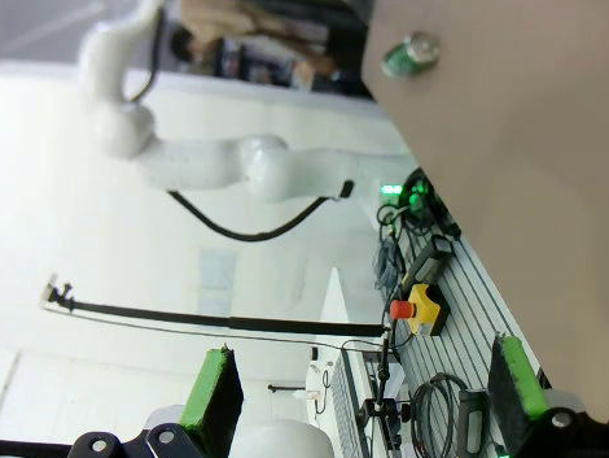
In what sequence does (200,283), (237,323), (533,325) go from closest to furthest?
(533,325), (237,323), (200,283)

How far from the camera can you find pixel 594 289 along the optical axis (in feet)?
1.016

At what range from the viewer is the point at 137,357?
2.533 metres

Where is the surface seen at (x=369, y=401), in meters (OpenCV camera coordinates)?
(0.132, 0.365, 0.945)

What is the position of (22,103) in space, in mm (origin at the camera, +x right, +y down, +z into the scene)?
(-1196, -504, 1696)

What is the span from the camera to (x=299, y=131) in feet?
6.719

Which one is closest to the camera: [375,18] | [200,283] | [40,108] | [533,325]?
[533,325]

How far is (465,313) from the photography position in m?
0.790

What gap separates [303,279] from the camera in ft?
7.634

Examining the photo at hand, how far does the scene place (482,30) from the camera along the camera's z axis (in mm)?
515

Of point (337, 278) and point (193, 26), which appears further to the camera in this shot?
point (193, 26)

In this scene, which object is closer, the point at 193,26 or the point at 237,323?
the point at 237,323

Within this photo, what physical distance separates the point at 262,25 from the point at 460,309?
148.6cm

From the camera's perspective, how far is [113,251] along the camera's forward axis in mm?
2125

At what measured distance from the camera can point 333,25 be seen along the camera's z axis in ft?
6.034

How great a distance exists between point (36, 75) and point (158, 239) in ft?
2.993

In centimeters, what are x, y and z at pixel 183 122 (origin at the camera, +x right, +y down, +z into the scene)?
(-53.3, -45.5, 197.6)

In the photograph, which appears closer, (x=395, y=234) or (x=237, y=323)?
(x=237, y=323)

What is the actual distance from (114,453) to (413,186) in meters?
0.981

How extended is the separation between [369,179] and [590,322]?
2.567 feet

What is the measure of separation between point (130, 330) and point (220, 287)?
60.1 centimetres

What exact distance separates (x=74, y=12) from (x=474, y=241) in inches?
85.62

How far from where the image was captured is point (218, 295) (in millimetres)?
2331
